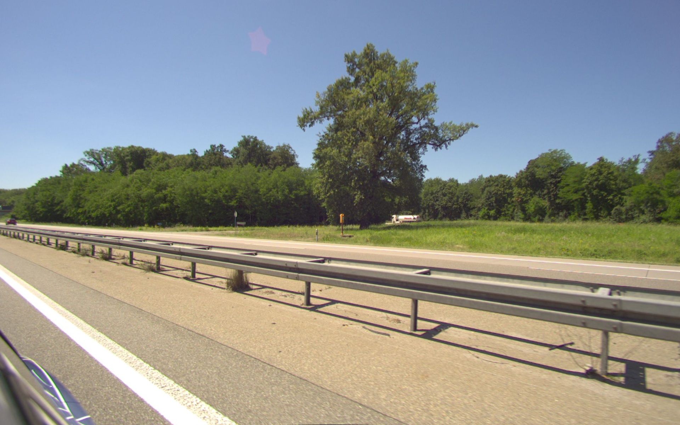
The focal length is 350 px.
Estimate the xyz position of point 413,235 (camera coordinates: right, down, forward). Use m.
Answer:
(7.40, 2.18, 33.02)

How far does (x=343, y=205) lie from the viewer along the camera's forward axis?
42328mm

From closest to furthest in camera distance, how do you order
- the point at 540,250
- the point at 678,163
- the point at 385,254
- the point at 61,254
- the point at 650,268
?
the point at 650,268 → the point at 61,254 → the point at 385,254 → the point at 540,250 → the point at 678,163

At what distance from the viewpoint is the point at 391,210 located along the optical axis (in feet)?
166

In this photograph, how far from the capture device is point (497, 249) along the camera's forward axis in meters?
24.4

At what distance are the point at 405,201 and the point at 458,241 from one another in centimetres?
2020

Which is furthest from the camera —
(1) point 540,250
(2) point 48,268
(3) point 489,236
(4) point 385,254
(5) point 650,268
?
(3) point 489,236

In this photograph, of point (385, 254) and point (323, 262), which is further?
point (385, 254)

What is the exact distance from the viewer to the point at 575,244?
75.5ft

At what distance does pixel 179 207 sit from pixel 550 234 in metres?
72.8

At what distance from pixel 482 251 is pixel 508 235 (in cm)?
834

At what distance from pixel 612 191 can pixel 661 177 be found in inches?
336

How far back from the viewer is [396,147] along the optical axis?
39.4 m

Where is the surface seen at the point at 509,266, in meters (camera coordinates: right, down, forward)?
(6.49, 1.98, 13.09)

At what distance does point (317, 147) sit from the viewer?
47545 mm

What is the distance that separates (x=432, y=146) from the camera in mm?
44174

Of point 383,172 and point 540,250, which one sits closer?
point 540,250

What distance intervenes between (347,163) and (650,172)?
72.8 metres

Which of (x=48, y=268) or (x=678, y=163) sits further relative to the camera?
(x=678, y=163)

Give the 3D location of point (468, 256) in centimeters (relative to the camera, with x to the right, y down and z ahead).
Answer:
(686, 227, 1810)

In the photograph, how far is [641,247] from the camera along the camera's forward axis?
806 inches

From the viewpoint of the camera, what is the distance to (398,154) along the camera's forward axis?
1524 inches

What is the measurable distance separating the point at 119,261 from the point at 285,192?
68.2m
